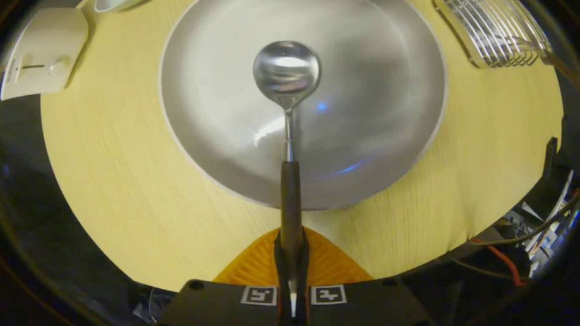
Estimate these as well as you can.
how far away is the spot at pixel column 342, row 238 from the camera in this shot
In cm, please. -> About 18.7 centimeters
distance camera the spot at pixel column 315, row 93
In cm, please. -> About 14.2 centimeters
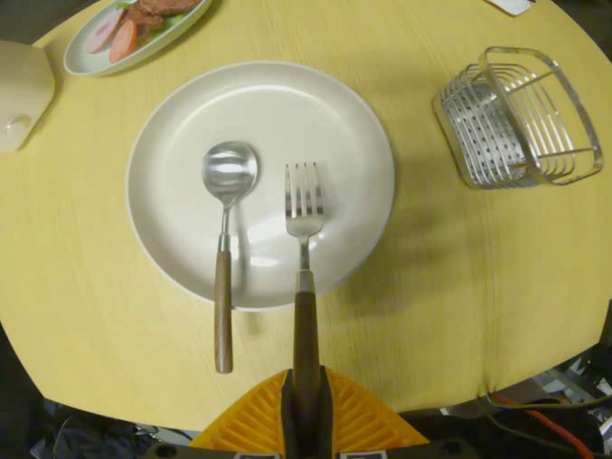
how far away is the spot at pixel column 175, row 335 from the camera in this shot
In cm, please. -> About 25.4 centimeters
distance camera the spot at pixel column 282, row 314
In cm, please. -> About 24.6 centimeters
